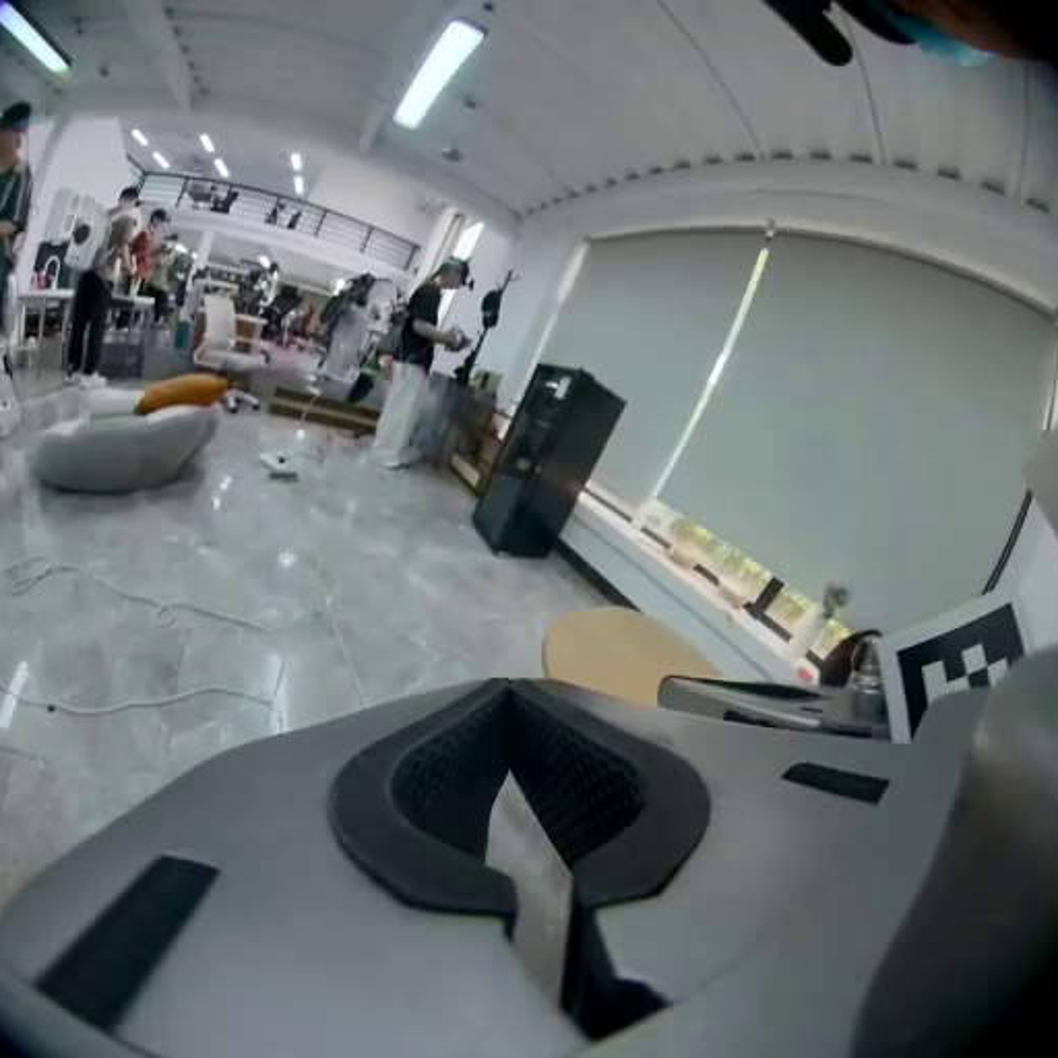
<question>what is distance of the black cabinet seen at column 544, row 461 to the camera
Answer in feet.</question>
<answer>Approximately 4.9 ft.</answer>
<question>Does the black cabinet seen at column 544, row 461 fit in 2 ft of space side to side? True or false?</question>
<answer>True.</answer>
<question>how long is the black cabinet seen at column 544, row 461 actually, not in the image
Answer in feet.</question>
<answer>Approximately 3.3 ft.</answer>
